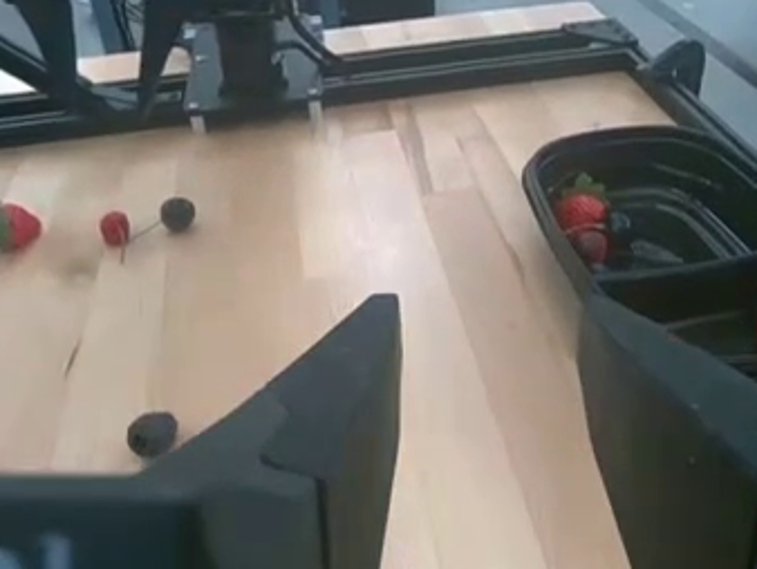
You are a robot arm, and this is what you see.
Input: Determine whether the glossy black plastic tupperware at (751,254) is within 6.4 inches of the end-effector fingertips. Write 1 for yes and 0 for no.
Output: 0
